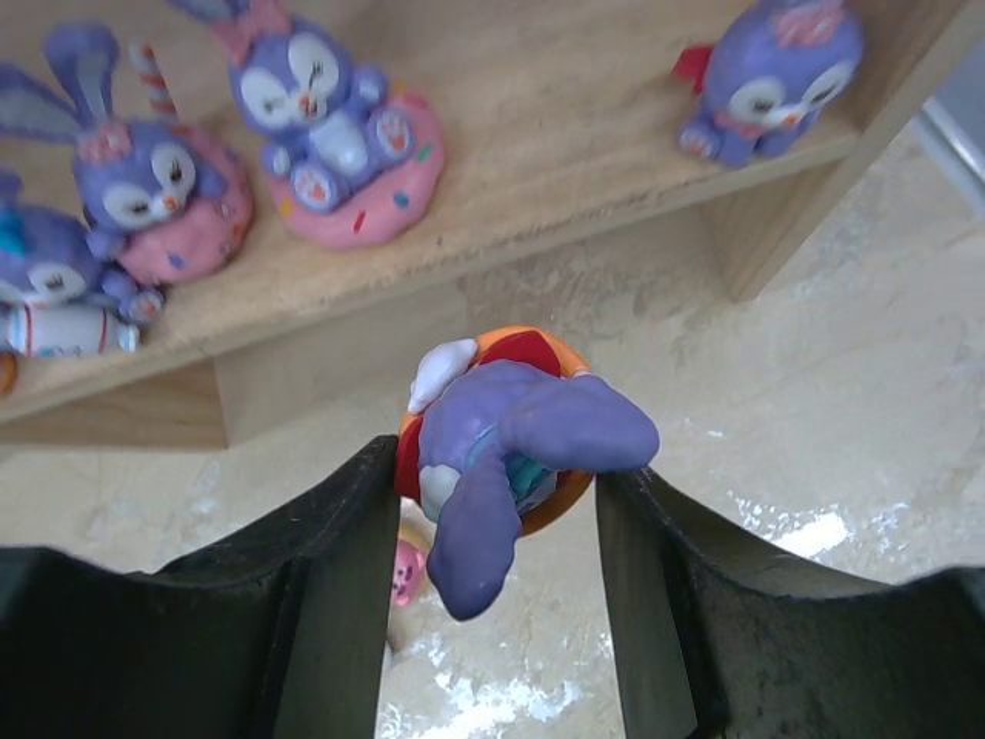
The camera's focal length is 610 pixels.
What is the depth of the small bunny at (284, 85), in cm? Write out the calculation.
Physical span ≈ 3.5 cm
Edges: (242, 110), (344, 51)
Apparent span = √((344 − 242)² + (110 − 51)²) = 118 px
Depth = focal length × physical span / apparent span = 610 × 3.5 / 118 = 18.1 cm
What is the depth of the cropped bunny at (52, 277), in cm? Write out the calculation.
Physical span ≈ 2.9 cm
Edges: (33, 305), (86, 231)
Apparent span = √((86 − 33)² + (305 − 231)²) = 91 px
Depth = focal length × physical span / apparent span = 610 × 2.9 / 91 = 19.4 cm
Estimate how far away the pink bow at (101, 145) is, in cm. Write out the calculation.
Physical span ≈ 1.5 cm
Edges: (78, 157), (128, 132)
Apparent span = √((128 − 78)² + (157 − 132)²) = 56 px
Depth = focal length × physical span / apparent span = 610 × 1.5 / 56 = 16.3 cm
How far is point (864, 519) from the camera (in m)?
0.363
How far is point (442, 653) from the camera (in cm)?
39.7
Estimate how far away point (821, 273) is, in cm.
38.6
